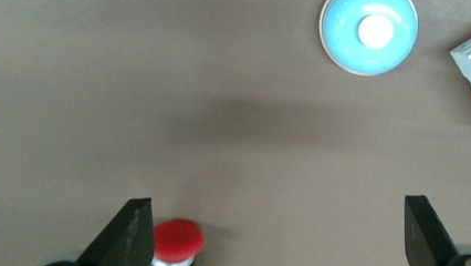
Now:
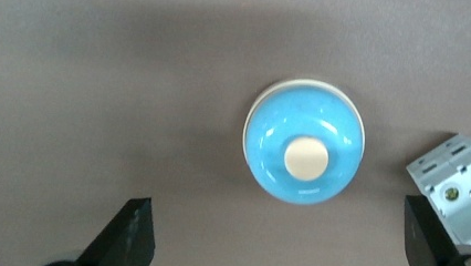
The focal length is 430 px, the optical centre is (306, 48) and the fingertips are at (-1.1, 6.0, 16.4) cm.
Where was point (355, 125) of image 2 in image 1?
[412, 11]
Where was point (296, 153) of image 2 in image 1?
[367, 27]
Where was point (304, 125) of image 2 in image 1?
[372, 8]
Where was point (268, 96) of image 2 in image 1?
out of view
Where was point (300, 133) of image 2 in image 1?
[369, 13]
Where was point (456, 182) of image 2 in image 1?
out of view
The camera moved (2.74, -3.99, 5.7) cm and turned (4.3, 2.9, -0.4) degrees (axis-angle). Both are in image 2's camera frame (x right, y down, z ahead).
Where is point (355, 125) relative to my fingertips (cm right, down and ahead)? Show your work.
Same point in image 1: (412, 11)
Lens distortion: small
Corrected for the turn = (412, 11) rotated by (-4.3, -2.9, 0.4) degrees = (389, 44)
Shift in y = 44 − 125 = -81 px
Pixels from centre = 44 − 48 = -4 px
Depth = (focal length × move down − pixels from centre × move ahead) / shift = (430 × (-3.99) − (-4) × 5.7) / (-81) = (-1715.7 − (-22.8)) / (-81) = -1692.9 / (-81) = 20.9 cm
Right of the camera = (x − centre x) × depth / focal length = (355 − 306) × 20.9 / 430 = 2.4 cm
Down from the camera = (y − centre y) × depth / focal length = (125 − 48) × 20.9 / 430 = 3.7 cm
Offset = (right, down, depth) − fingertips = (2.4, 3.7, 20.9) − (-1.1, 6.0, 16.4) = (3.5, -2.3, 4.5) cm
Would the fingertips close on that exact spot? no
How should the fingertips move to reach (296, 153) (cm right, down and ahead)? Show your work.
Same point in image 1: (367, 27)
Lens distortion: small
Corrected for the turn = (367, 27) rotated by (-4.3, -2.9, 0.4) degrees = (345, 60)
Shift in y = 60 − 153 = -93 px
Pixels from centre = 60 − 48 = 12 px
Depth = (focal length × move down − pixels from centre × move ahead) / shift = (430 × (-3.99) − 12 × 5.7) / (-93) = (-1715.7 − 68.4) / (-93) = -1784.1 / (-93) = 19.2 cm
Right of the camera = (x − centre x) × depth / focal length = (296 − 306) × 19.2 / 430 = -0.4 cm
Down from the camera = (y − centre y) × depth / focal length = (153 − 48) × 19.2 / 430 = 4.7 cm
Offset = (right, down, depth) − fingertips = (-0.4, 4.7, 19.2) − (-1.1, 6.0, 16.4) = (0.7, -1.3, 2.8) cm
Would the fingertips close on that exact spot? no
